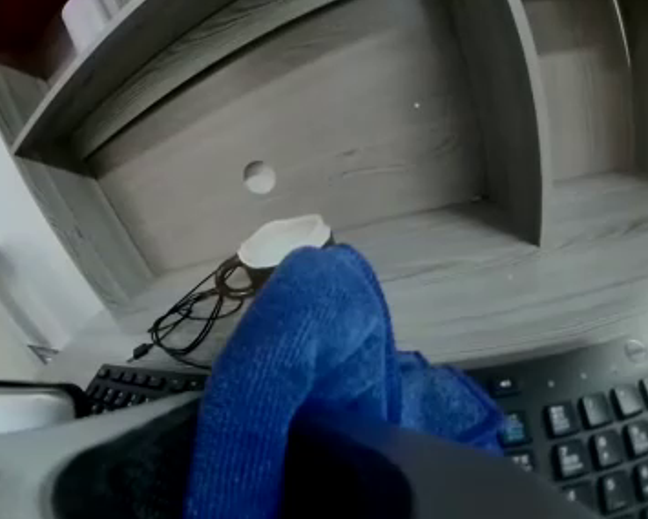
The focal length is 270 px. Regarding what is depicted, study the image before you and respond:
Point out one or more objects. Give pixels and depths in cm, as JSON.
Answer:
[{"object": "blue microfibre cloth", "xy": [296, 342], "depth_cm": 8.0}]

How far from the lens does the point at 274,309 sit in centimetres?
8.7

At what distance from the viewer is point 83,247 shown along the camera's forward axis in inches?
13.86

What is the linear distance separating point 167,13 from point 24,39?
1.252 feet

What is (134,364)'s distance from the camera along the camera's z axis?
0.851 ft

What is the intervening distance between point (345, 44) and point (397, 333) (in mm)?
318

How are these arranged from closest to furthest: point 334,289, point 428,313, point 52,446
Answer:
point 52,446 → point 334,289 → point 428,313

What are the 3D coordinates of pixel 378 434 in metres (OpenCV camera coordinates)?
(0.017, 0.048, 0.072)

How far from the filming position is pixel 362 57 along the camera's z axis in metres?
0.295

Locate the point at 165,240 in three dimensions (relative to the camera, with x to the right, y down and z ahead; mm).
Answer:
(-297, -37, 460)

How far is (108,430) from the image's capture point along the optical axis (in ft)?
0.160

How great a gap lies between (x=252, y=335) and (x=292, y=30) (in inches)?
14.17

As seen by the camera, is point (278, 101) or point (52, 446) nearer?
point (52, 446)

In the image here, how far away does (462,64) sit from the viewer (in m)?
0.287

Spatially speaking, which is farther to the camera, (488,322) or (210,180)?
(210,180)

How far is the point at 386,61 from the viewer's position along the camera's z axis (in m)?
0.295

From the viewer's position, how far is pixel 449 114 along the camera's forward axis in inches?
12.60

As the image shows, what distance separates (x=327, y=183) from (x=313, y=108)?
10.2cm
